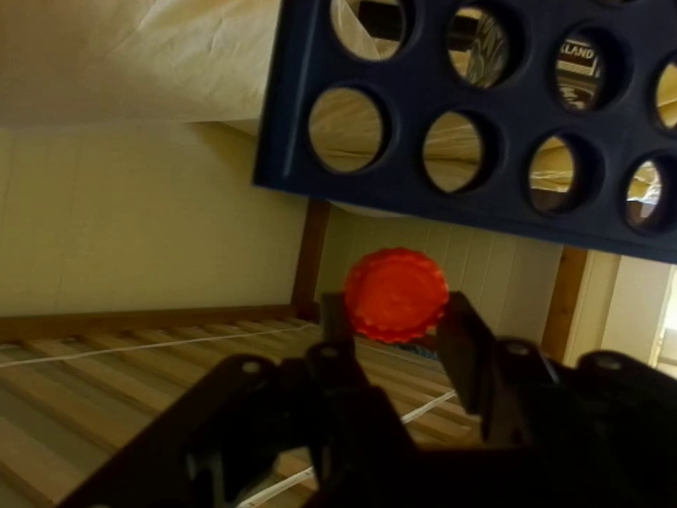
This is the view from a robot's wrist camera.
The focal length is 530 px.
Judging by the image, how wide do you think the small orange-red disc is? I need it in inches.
1.2
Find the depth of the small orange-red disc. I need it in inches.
6.2
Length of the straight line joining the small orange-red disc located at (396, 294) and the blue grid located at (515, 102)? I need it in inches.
2.7
